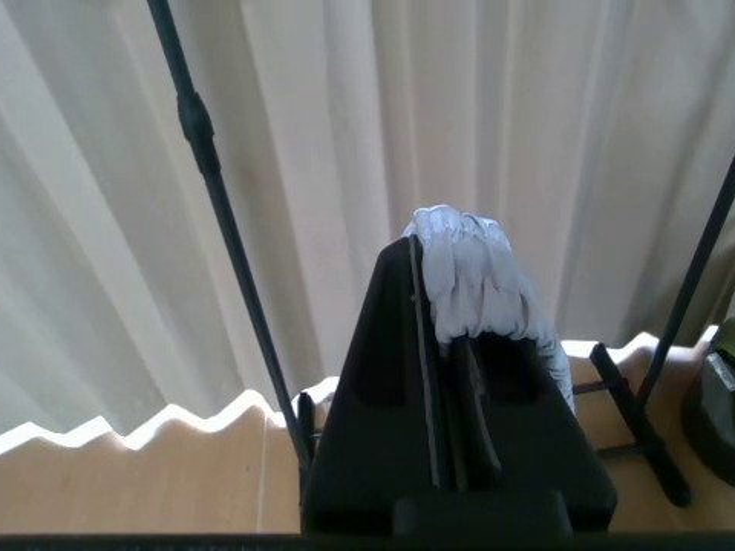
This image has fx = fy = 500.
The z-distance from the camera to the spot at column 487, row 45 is 72.1 centimetres.
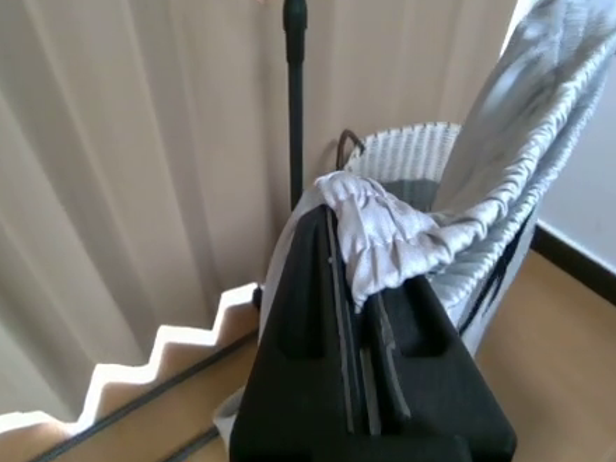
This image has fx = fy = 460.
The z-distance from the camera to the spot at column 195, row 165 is 89.5 centimetres.
